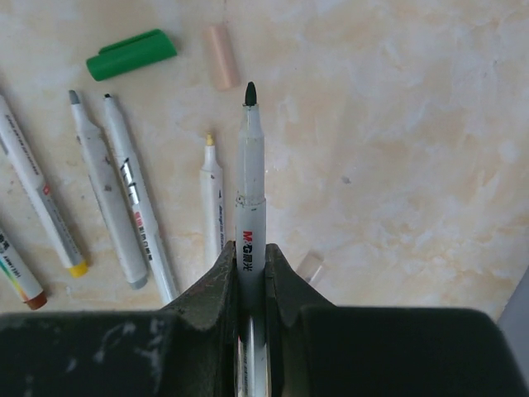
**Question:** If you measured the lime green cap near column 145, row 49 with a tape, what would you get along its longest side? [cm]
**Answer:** 4.1 cm

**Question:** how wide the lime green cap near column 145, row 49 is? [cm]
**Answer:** 1.4 cm

